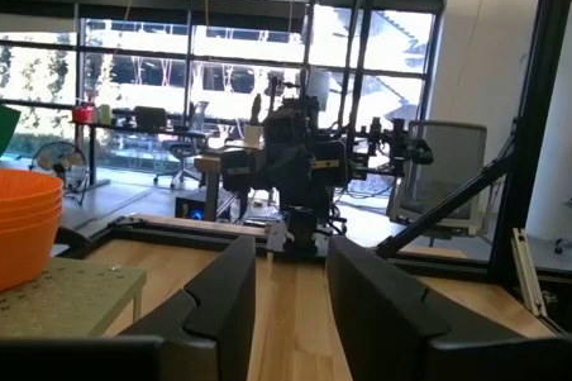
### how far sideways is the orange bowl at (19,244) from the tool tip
Left 16.2 centimeters.

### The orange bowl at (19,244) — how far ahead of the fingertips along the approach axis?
13.4 centimeters.

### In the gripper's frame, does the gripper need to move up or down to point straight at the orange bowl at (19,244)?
Down.

